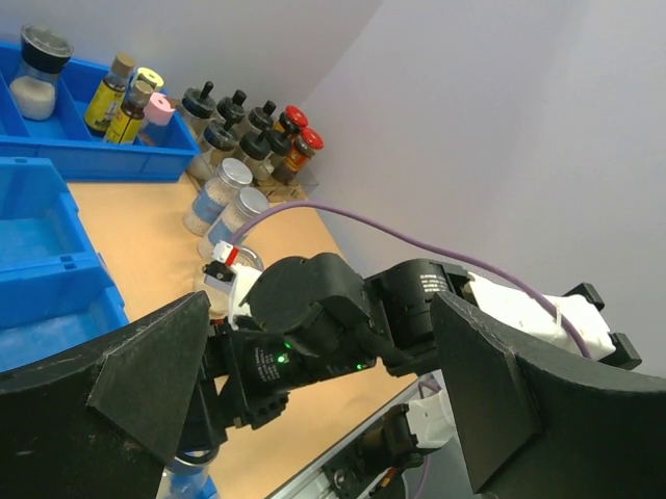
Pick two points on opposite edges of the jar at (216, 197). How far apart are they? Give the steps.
True size: about 5.1 cm
Edge pixels: (203, 185), (225, 205)
Size in pixels = sqrt((225 - 203)^2 + (205 - 185)^2) = 30 px
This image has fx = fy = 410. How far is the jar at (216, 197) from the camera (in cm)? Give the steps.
Distance = focal length * true size / size in pixels = 410 * 5.1 / 30 = 69.7 cm
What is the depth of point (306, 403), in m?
0.667
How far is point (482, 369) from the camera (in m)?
0.104
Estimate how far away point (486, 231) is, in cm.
81.1
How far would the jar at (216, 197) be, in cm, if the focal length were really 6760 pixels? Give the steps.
Distance = focal length * true size / size in pixels = 6760 * 5.1 / 30 = 1149.2 cm
